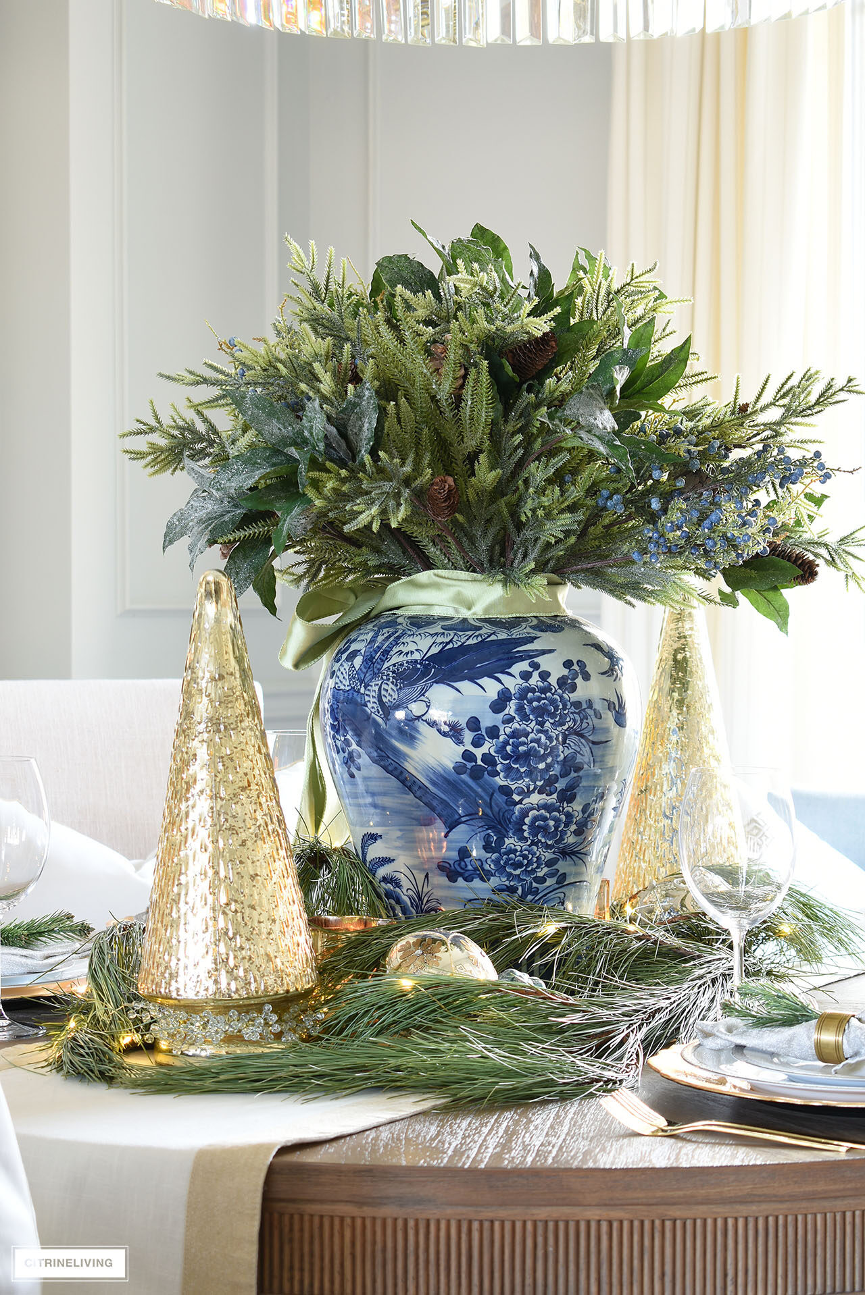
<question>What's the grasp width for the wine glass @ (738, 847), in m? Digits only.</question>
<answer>0.09</answer>
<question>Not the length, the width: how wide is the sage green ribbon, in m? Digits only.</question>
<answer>0.05</answer>
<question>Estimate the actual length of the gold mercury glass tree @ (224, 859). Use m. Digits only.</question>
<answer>0.38</answer>
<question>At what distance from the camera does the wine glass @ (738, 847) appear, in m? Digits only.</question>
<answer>1.49</answer>
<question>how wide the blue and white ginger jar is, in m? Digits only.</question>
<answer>0.29</answer>
